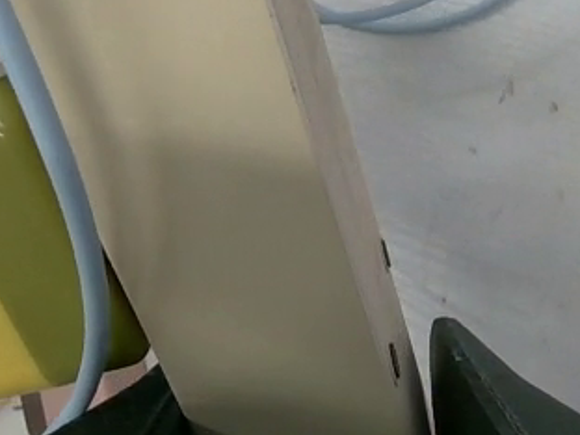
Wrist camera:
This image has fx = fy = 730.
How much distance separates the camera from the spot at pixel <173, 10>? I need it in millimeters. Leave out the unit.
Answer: 78
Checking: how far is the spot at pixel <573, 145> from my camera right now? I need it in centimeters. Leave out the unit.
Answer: 21.0
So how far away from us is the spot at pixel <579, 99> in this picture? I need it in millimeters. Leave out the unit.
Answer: 209
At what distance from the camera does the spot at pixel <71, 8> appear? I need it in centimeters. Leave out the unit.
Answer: 7.9
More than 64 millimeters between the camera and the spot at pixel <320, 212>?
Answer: yes
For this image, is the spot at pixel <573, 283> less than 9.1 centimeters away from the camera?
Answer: no
